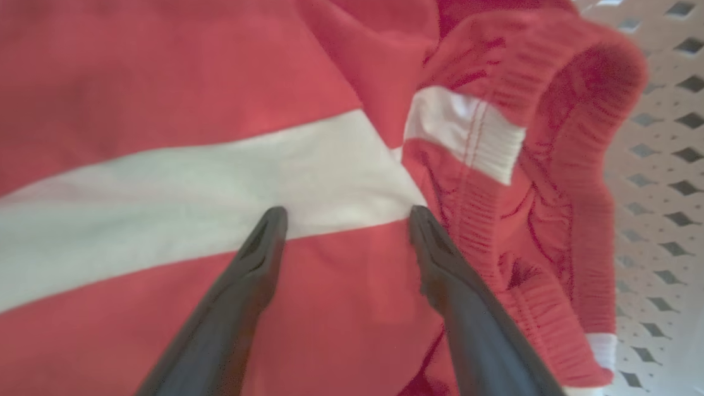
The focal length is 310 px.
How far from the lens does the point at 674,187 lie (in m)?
0.10

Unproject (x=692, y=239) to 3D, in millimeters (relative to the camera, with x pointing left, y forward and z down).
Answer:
(-123, 105, 15)

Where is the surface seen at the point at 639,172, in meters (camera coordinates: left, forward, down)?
(-0.111, 0.114, -0.010)

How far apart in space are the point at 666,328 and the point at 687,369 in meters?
0.02

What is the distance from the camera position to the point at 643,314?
0.13 meters

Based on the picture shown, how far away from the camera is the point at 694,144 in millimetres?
96

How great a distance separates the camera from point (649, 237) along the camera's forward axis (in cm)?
11.8

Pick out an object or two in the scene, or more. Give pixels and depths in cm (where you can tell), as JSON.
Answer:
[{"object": "basket", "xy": [669, 150], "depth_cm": 10.3}, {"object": "red clothing", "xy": [144, 55]}, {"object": "ribbed elastic waistband", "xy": [556, 169]}]

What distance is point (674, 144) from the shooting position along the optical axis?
0.10 meters

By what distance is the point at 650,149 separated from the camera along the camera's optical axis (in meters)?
0.11

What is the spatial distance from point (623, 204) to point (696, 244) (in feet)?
0.09

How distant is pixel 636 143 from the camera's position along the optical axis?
0.11 meters

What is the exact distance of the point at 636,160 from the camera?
0.371 ft
